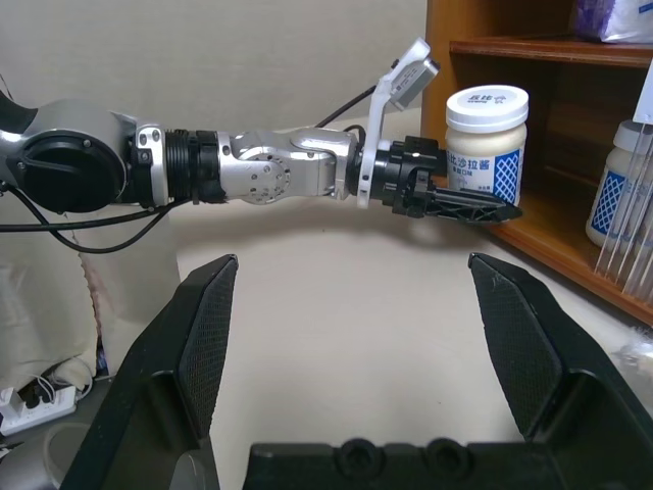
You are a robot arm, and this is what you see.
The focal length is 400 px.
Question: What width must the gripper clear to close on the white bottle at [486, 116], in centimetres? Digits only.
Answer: 5.5

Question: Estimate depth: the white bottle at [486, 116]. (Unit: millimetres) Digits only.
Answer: 277

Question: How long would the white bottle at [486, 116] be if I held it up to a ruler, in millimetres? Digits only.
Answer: 82

